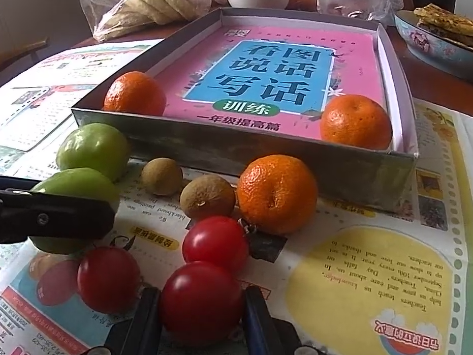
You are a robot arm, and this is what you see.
An arrow drawn on the photo from the red tomato at (x=200, y=303) to the green apple at (x=98, y=147) points which way horizontally, right or left?
=> left
In pixel coordinates where y counts downward from the top row, which of the green apple at (x=98, y=147) or the red tomato at (x=200, y=303) has the smaller y value?
=> the green apple
Seen from the camera, does reaching the red tomato at (x=200, y=303) from its right put the hand between the green apple at (x=98, y=147) and the red tomato at (x=200, y=303)?
=> no
